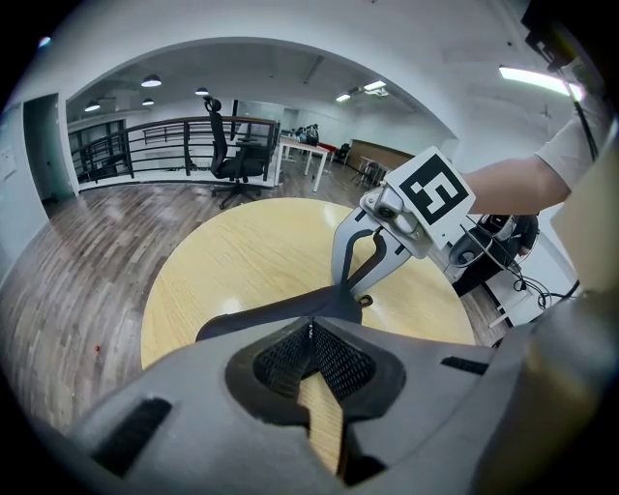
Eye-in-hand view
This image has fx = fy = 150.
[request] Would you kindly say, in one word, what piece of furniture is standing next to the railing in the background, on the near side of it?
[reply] Chair
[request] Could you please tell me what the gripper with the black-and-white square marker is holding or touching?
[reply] A dark, elongated object
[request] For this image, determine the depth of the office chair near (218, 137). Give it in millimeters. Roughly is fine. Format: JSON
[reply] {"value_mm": 1133}
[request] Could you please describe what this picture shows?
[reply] A wide-angle view from a gripper shows a round wooden table in an office-like room, where a second gripper with a black-and-white marker is at a dark, elongated object on the tabletop.
